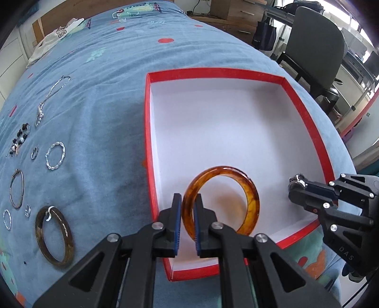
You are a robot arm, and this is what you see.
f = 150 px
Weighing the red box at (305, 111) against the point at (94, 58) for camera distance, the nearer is the red box at (305, 111).
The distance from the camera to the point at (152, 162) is 121 millimetres.
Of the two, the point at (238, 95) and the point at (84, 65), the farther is the point at (84, 65).
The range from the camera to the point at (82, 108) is 157 millimetres.
